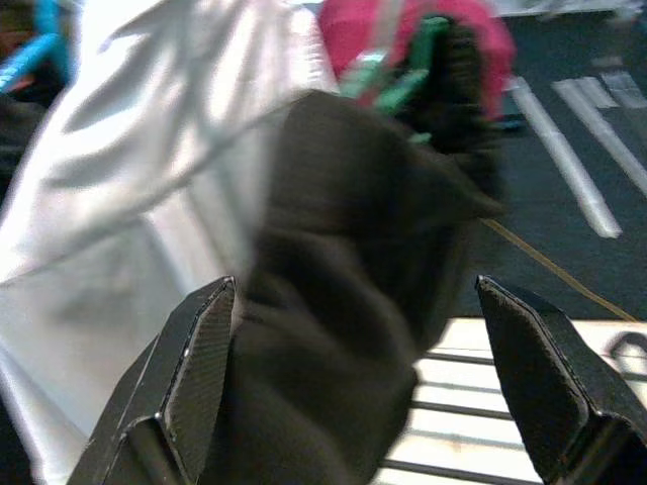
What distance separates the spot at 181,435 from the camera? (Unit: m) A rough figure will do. About 0.07 m
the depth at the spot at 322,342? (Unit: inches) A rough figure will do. About 4 in
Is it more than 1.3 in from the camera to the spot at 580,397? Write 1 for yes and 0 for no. 1
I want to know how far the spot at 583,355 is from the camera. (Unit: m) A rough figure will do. About 0.07 m
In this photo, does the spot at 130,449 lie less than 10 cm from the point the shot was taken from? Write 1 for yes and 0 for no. 1
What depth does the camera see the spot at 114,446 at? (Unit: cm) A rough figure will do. About 6 cm
